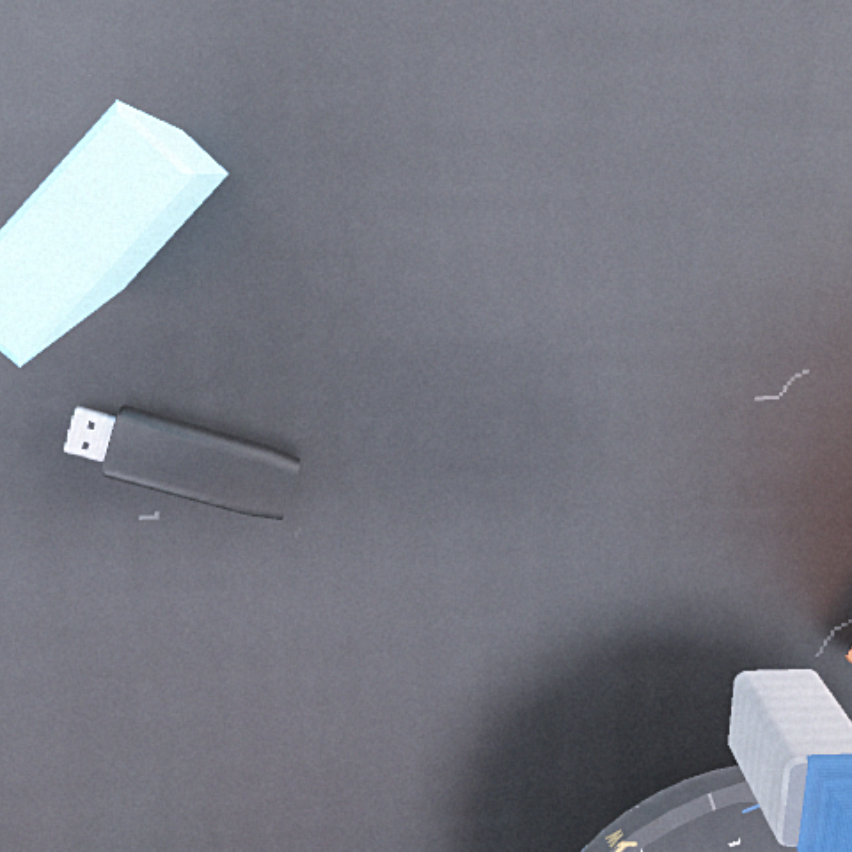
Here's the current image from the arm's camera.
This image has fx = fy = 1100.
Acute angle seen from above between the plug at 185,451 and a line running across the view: 18 degrees
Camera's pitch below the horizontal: 75 degrees
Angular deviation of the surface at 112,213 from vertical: 90 degrees
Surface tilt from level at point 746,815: 0 degrees
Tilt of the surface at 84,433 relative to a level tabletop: 0 degrees
